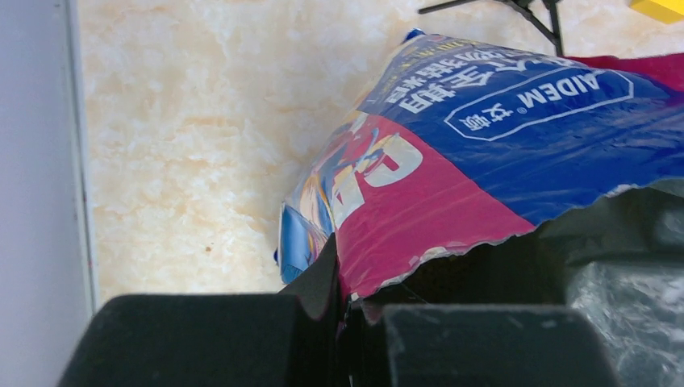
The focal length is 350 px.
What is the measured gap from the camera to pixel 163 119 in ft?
1.37

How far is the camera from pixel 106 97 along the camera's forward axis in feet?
1.36

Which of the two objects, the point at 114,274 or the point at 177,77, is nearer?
the point at 177,77

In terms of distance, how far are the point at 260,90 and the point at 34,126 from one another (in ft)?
0.94

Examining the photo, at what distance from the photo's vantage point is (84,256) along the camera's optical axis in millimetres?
461

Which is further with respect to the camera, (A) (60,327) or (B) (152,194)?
(A) (60,327)

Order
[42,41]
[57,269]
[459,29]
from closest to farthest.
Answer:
[459,29] → [42,41] → [57,269]

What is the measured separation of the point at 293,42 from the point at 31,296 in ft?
1.47

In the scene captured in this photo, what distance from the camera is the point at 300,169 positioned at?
1.383ft

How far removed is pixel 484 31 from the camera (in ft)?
1.28

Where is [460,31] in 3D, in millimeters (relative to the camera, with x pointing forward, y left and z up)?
(392, -127, 183)

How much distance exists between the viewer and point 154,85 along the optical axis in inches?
16.18

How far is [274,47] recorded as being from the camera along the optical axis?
40.1 cm

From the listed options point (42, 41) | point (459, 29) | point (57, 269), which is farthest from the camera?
point (57, 269)

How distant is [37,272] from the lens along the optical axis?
1.428 feet

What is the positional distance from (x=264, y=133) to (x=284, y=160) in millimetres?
40

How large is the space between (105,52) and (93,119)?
81mm

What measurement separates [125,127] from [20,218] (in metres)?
0.16

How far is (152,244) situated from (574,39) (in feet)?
1.85

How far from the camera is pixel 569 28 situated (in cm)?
38.9

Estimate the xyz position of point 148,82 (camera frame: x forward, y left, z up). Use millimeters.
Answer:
(410, 237, 132)

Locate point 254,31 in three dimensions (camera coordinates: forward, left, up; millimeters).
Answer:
(398, 107, 186)
